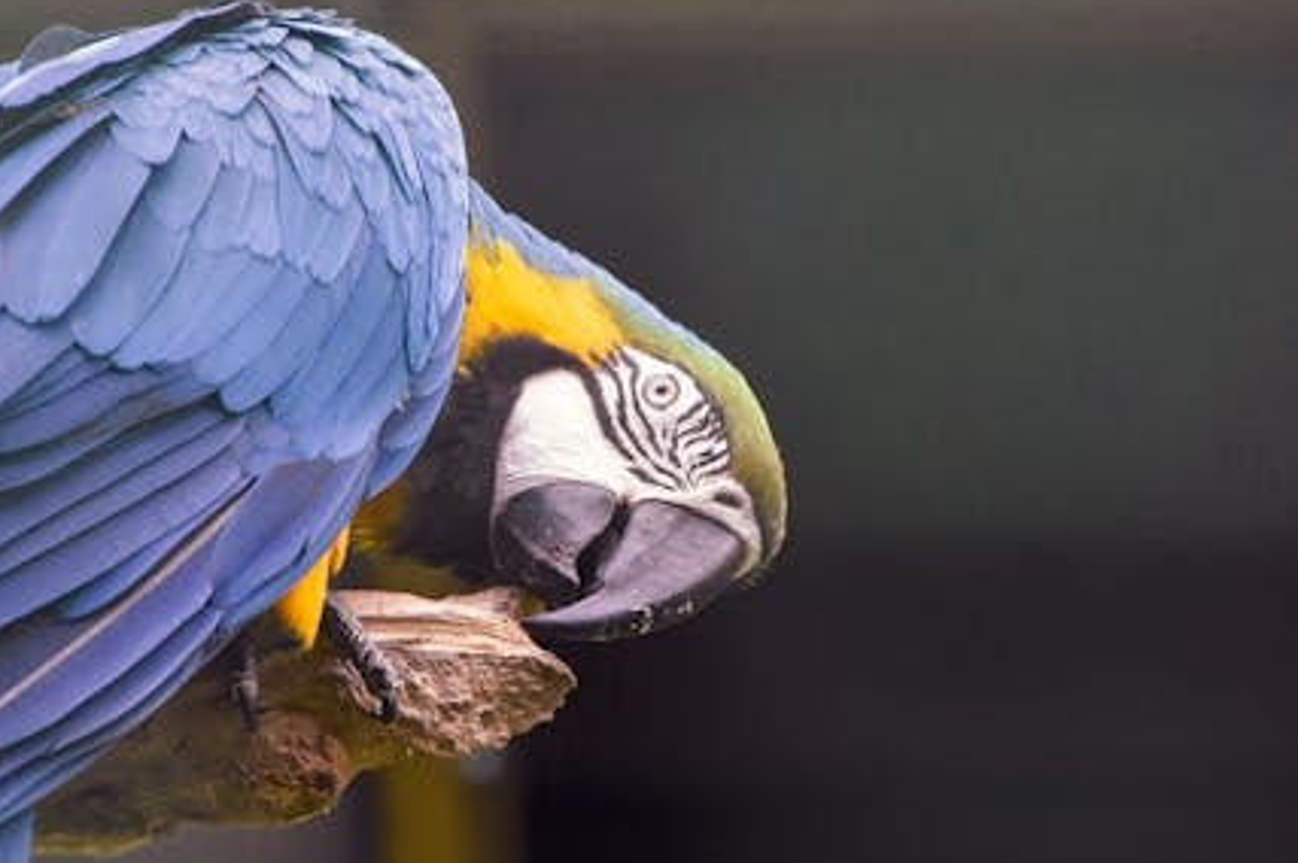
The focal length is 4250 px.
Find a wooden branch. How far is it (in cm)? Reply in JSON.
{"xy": [317, 727], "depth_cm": 149.2}
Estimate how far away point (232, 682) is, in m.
1.471
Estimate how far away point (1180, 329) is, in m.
2.240
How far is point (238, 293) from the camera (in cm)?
146.9
